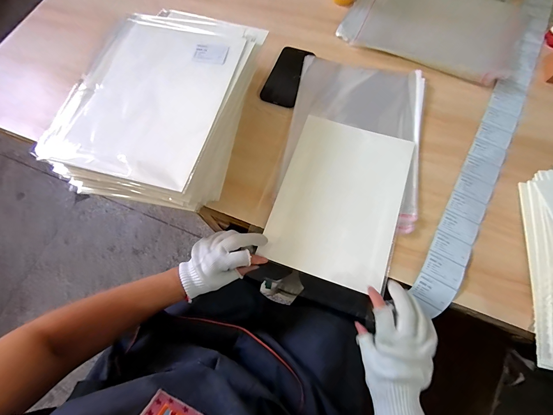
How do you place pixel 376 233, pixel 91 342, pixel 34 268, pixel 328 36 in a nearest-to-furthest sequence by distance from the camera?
1. pixel 91 342
2. pixel 376 233
3. pixel 328 36
4. pixel 34 268

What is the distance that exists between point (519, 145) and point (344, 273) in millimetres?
409

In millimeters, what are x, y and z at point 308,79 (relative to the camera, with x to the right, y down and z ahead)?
(66, -263, 577)

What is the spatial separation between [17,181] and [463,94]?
1.859 metres

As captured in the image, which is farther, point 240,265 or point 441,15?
point 441,15

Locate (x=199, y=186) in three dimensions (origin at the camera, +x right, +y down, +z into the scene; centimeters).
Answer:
(-11.9, -3.2, 43.4)

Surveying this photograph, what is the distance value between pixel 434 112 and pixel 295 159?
0.950ft

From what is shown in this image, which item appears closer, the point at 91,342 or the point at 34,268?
the point at 91,342

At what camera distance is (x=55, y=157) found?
40.5 centimetres

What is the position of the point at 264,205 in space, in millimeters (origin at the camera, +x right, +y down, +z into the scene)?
(-21, -4, 495)

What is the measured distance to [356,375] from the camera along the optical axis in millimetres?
458

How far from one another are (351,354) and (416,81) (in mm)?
529

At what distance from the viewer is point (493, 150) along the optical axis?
516 mm

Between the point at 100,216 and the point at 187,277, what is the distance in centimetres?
111.7

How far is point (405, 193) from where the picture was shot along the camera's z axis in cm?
49.3

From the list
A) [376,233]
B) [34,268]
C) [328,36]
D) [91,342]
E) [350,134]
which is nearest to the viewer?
[91,342]

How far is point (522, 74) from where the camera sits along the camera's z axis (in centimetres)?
58.1

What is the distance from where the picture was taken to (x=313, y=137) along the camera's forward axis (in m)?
0.536

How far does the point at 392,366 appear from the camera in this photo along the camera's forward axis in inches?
14.09

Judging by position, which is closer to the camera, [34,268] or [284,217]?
[284,217]

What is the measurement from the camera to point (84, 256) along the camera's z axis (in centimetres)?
128.8

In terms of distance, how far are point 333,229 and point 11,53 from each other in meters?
0.794

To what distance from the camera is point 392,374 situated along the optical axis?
0.354 metres
